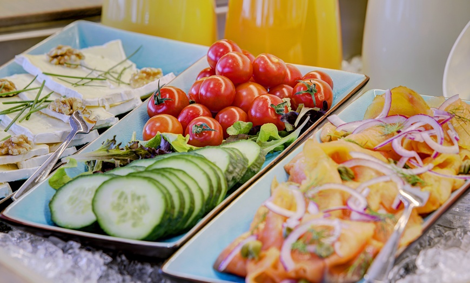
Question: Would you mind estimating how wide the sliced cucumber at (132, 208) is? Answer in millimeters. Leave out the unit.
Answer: 45

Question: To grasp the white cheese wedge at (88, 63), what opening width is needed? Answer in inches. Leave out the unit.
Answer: 2

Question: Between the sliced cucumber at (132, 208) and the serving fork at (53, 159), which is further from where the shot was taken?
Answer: serving fork

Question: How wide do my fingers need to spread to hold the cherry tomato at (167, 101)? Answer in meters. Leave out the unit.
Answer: 0.03

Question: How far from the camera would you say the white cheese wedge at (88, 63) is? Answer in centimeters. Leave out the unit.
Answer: 62

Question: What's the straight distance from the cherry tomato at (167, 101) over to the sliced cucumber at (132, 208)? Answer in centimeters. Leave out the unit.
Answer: 15

